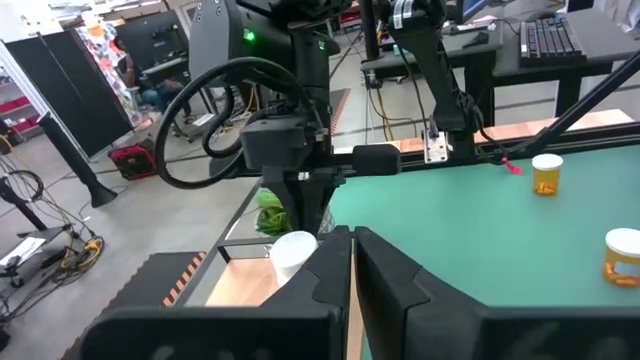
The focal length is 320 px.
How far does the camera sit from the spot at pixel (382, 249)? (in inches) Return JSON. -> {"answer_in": 3.3}
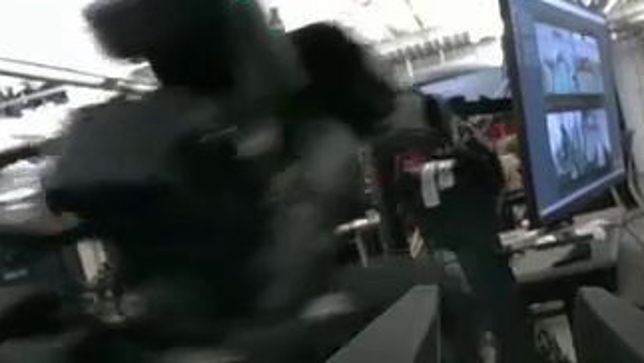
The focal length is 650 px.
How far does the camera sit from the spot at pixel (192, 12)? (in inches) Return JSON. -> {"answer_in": 9.5}
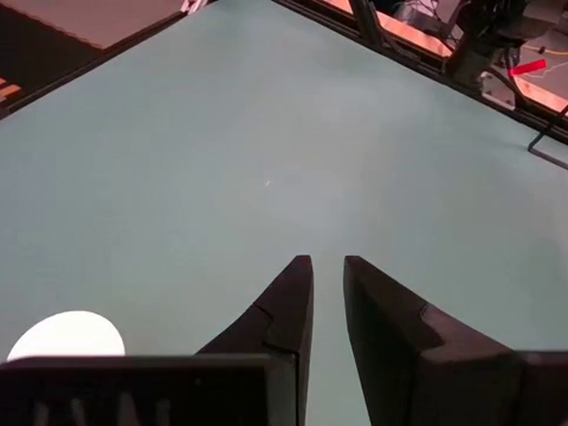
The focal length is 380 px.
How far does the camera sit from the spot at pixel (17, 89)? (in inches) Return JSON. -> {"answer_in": 13.7}
